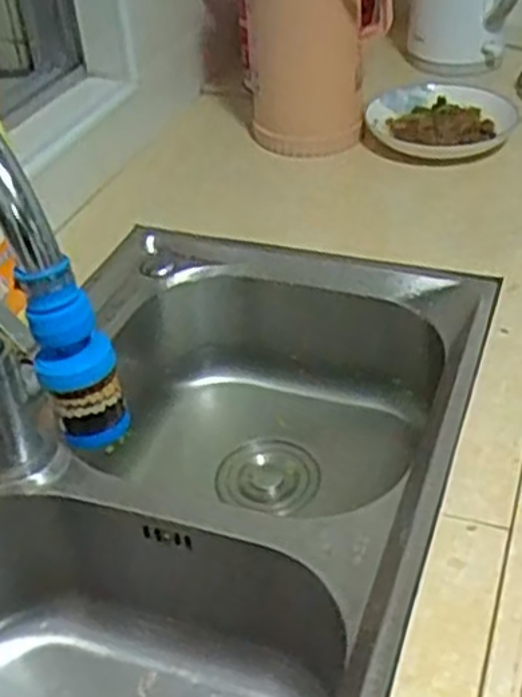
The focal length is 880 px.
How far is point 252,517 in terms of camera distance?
719 mm

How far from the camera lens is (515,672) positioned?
0.558 m

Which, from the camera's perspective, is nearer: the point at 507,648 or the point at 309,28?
the point at 507,648

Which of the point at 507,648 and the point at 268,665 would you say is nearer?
the point at 507,648

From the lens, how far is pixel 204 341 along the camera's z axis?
3.313 ft

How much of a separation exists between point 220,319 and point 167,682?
40.8cm

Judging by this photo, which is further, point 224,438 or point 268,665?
point 224,438

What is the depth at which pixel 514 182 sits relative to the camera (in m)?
1.072

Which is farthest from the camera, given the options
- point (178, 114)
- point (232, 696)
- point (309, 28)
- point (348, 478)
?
point (178, 114)

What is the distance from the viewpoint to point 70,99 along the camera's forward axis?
1173 millimetres

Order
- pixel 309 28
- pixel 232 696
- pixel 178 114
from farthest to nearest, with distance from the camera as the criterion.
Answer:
pixel 178 114 → pixel 309 28 → pixel 232 696

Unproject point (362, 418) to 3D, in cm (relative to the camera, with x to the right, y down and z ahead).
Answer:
(11.2, 7.7, 97.0)

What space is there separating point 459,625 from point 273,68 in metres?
0.795

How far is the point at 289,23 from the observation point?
1106 millimetres

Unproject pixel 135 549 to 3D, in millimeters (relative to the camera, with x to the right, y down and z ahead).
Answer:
(-109, 176, 782)

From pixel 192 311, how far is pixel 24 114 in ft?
1.451

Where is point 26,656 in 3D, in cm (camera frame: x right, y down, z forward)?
(-20.6, 27.1, 79.5)

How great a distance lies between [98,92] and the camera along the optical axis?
3.783 ft

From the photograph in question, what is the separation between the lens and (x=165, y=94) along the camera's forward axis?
1237 mm

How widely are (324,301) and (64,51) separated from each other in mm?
533

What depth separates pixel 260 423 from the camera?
101.4 cm

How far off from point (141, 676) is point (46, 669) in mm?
85

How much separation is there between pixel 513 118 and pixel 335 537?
2.432ft
